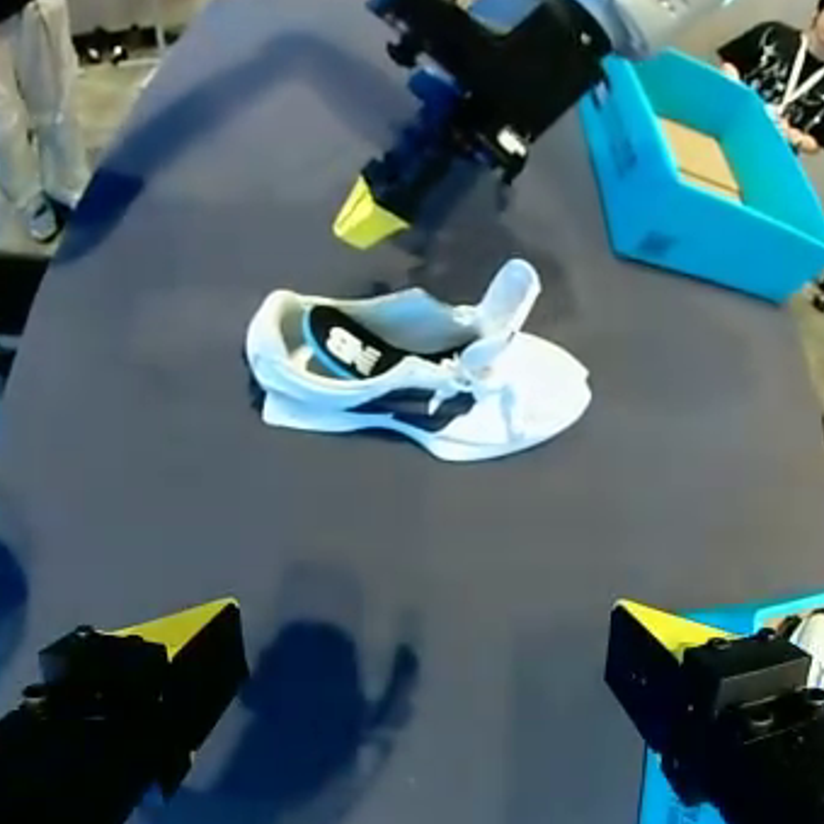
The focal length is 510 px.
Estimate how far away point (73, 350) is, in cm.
40.6
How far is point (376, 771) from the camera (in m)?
0.346
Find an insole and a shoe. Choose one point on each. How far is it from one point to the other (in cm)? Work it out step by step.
Insole: at (350, 347), depth ~ 37.5 cm
Shoe: at (439, 374), depth ~ 36.2 cm
Difference across the image ~ 7.0 cm
Depth difference = 37.5 - 36.2 = 1.3 cm
Distance = sqrt(difference across the image**2 + depth difference**2) = sqrt(7.0**2 + 1.3**2) = 7.1 cm
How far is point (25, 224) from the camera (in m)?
1.179
